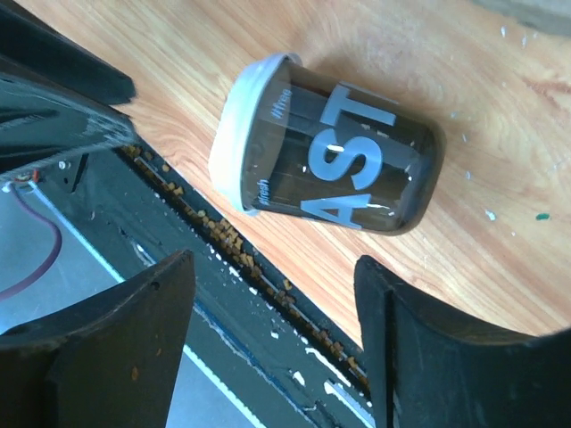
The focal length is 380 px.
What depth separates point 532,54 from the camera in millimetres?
184

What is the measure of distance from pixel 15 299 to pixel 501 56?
634mm

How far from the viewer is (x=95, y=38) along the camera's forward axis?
317 mm

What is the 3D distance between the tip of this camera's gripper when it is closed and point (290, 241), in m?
0.14

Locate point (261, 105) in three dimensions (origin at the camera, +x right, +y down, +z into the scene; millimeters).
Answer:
(-11, -49, 171)

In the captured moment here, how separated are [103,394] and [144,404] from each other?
0.03 metres

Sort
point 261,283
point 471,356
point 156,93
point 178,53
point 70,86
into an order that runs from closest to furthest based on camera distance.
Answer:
point 471,356 → point 70,86 → point 178,53 → point 156,93 → point 261,283

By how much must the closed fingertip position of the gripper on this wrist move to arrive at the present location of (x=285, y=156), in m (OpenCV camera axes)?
(0.004, -0.043, 0.025)

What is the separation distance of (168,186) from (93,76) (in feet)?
0.55

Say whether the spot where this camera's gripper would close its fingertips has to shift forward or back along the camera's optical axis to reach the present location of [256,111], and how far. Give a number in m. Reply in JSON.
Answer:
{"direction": "forward", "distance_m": 0.021}

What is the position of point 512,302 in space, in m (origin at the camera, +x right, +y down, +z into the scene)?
(0.136, 0.053, 0.226)

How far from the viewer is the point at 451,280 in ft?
0.78

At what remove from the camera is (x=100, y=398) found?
3.00 inches

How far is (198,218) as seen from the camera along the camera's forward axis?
349mm

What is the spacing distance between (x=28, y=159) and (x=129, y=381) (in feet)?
0.44

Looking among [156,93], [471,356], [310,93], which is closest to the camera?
[471,356]

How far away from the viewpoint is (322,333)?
324 millimetres

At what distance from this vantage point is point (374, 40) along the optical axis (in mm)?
216

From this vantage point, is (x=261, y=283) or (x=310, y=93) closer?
(x=310, y=93)

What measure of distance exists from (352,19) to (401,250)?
0.471 ft

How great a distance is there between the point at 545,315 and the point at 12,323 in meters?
0.67

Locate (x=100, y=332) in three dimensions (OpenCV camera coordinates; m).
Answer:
(-0.037, 0.024, 0.076)

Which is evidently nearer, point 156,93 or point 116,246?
point 156,93

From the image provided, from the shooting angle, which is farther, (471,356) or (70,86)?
(70,86)

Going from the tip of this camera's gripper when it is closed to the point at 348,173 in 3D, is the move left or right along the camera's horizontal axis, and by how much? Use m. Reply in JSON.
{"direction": "right", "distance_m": 0.033}

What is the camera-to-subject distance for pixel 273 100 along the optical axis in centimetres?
17.3

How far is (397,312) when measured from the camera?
3.44 inches
